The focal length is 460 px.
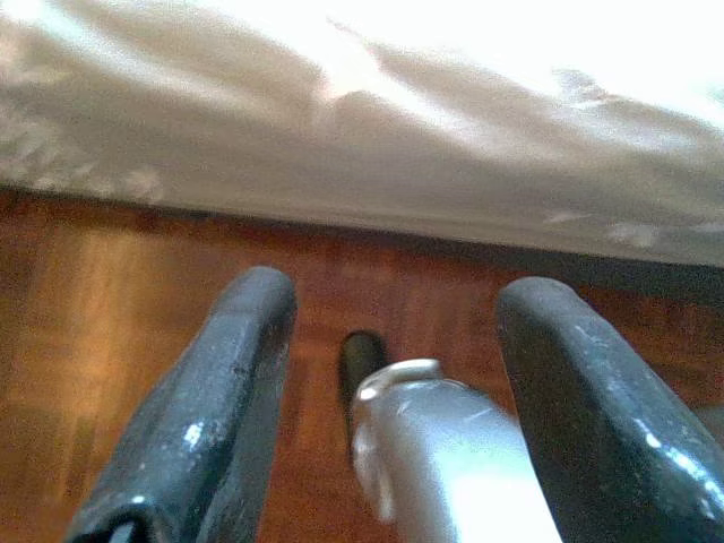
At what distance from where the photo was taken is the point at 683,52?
0.756 feet

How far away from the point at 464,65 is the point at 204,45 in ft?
0.44

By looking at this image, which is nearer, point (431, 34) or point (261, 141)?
point (431, 34)

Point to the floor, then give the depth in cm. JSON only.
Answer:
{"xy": [103, 329], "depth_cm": 65.6}

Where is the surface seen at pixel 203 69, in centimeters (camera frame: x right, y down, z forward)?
(-8.6, -10.9, 24.1)

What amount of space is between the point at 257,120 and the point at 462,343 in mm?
483

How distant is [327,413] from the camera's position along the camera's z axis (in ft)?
2.16

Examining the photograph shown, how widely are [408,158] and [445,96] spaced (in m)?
0.05

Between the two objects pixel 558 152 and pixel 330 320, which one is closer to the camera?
pixel 558 152

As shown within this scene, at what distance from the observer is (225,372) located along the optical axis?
63 mm

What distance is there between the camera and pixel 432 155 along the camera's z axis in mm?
274

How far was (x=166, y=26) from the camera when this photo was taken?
231 mm

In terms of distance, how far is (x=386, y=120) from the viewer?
0.26 m

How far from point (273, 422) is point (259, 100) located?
0.21 metres

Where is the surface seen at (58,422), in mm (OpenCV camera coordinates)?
(-440, 209, 652)

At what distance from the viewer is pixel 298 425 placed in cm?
65.7

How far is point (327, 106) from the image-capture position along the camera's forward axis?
25.2 centimetres

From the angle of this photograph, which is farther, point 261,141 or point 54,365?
point 54,365
